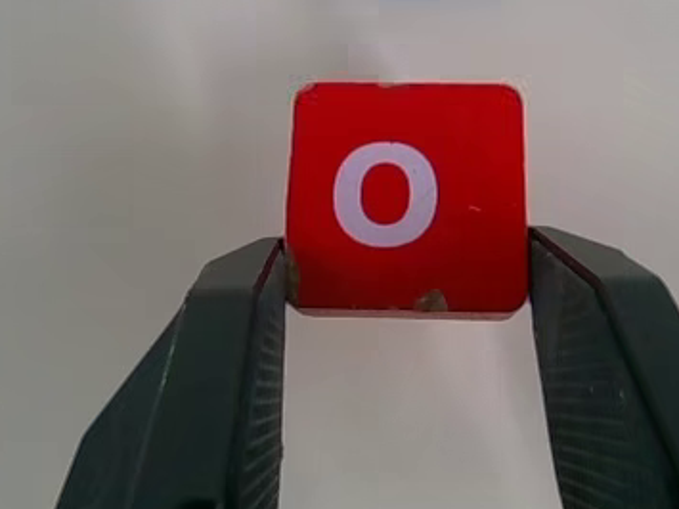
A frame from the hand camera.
depth at the spot at pixel (184, 454) ... 6.3 cm
depth at the spot at pixel (649, 404) ... 6.3 cm
depth at the spot at pixel (167, 113) ... 15.5 cm
depth at the spot at pixel (345, 98) ... 10.5 cm
depth at the spot at pixel (337, 56) ... 15.2 cm
depth at the spot at pixel (113, 444) ... 6.7 cm
spatial distance the spot at pixel (379, 111) to the spot at pixel (345, 98) ... 0.5 cm
